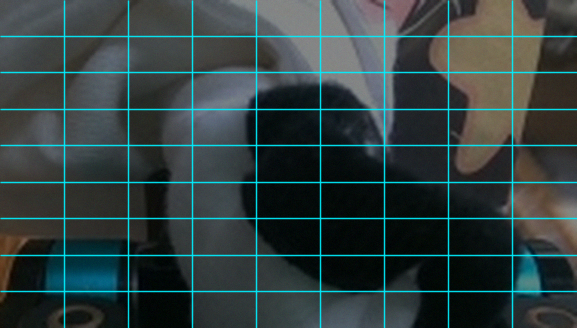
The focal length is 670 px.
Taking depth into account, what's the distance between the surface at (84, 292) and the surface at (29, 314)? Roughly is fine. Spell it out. one centimetre
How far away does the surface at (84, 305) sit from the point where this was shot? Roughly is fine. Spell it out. seven centimetres
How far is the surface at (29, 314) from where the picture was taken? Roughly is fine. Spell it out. seven centimetres
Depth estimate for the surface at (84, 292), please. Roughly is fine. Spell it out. eight centimetres
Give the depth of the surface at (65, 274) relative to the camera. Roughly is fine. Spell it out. eight centimetres
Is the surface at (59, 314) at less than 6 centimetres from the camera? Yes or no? no
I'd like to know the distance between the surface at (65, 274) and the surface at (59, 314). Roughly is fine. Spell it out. one centimetre
